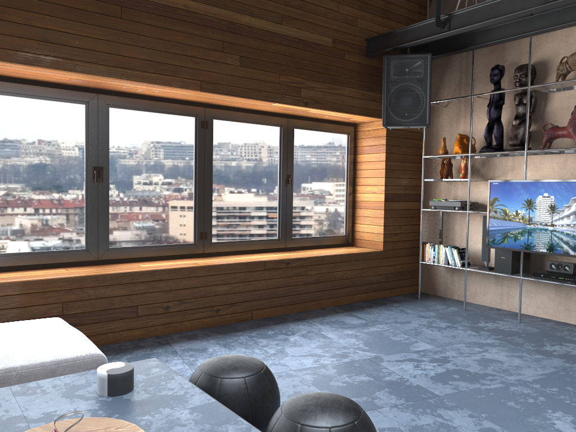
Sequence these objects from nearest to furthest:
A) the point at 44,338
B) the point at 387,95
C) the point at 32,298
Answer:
the point at 44,338 → the point at 32,298 → the point at 387,95

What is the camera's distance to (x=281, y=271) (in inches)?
183

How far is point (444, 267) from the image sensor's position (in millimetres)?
5623

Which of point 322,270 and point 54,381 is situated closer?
point 54,381

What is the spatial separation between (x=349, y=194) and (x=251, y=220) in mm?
1363

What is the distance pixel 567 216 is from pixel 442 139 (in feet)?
5.07

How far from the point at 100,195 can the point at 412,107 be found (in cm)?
296

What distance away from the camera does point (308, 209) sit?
542 centimetres

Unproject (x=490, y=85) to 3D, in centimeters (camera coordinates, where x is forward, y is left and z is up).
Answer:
(515, -209, 133)

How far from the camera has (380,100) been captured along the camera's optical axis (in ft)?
17.5

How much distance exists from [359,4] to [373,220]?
2.27 meters

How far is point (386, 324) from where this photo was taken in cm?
440

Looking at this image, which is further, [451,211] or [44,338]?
[451,211]

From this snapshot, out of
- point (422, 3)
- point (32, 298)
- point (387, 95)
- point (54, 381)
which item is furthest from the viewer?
point (422, 3)

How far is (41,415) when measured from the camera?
1.59 meters

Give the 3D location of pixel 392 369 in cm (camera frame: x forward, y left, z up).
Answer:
(329, -69, -102)

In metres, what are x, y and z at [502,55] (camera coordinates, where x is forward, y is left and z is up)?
(5.04, -2.16, 1.61)

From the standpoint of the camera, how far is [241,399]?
1.90 meters

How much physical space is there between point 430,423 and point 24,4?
352cm

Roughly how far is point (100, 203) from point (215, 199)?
41.8 inches

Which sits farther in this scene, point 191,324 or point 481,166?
point 481,166

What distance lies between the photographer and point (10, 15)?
3.22 meters

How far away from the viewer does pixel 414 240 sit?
5.79m
